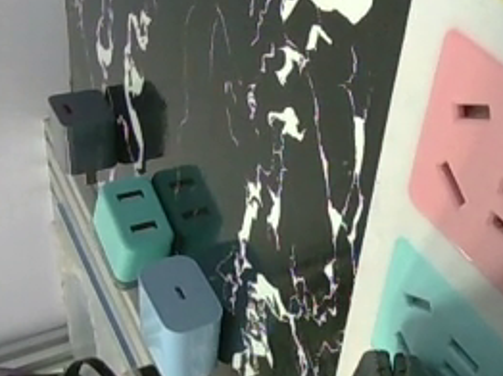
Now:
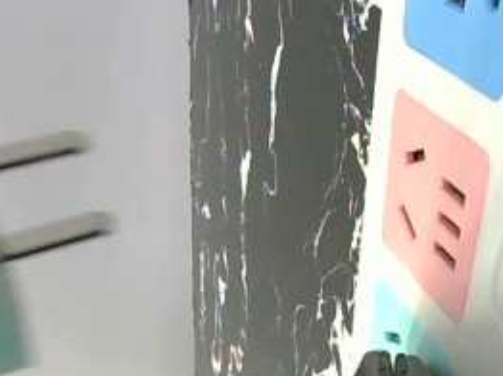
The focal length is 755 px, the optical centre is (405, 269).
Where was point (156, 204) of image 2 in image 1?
out of view
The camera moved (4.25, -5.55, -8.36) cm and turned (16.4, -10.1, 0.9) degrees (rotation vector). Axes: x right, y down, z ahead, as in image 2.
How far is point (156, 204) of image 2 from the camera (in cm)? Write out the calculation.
In image 1: out of view, so can't triangulate
Depth ≈ 55.0 cm
